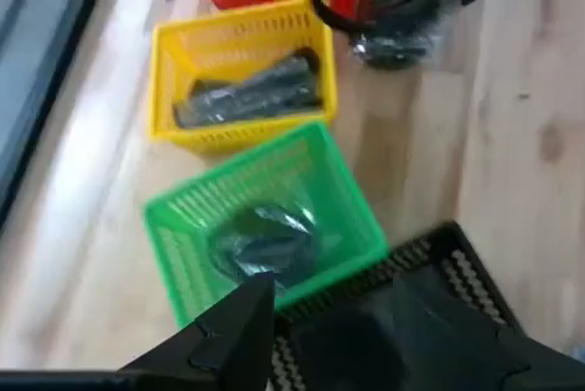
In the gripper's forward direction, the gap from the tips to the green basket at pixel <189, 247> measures 208 mm.
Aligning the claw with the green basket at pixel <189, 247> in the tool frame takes 99 mm to the left and 72 mm down.
